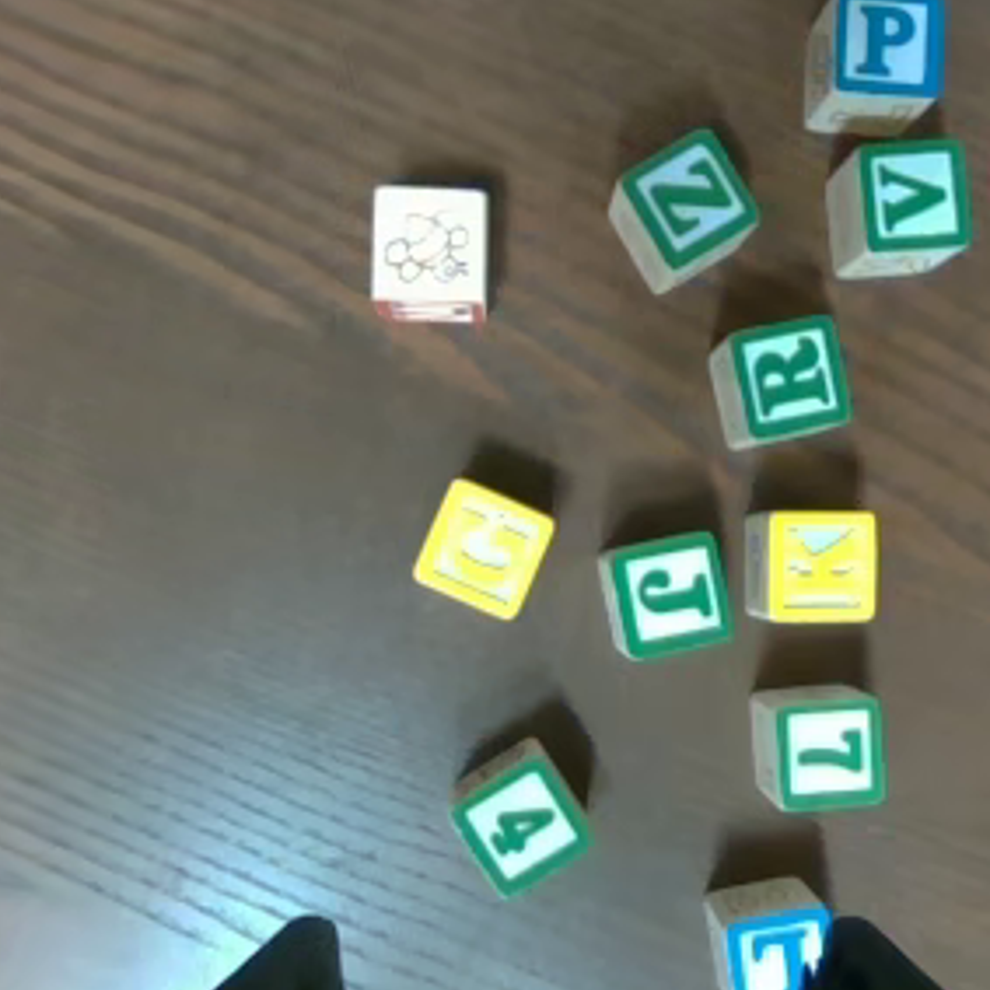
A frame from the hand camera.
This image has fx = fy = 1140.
Prompt: What's the actual width across the yellow block @ (477, 557)?
Response: The yellow block @ (477, 557) is approximately 30 millimeters in width.

Prompt: Please report the distance between the lens and the yellow block @ (477, 557).
Response: From the lens, the yellow block @ (477, 557) is about 306 millimeters away.

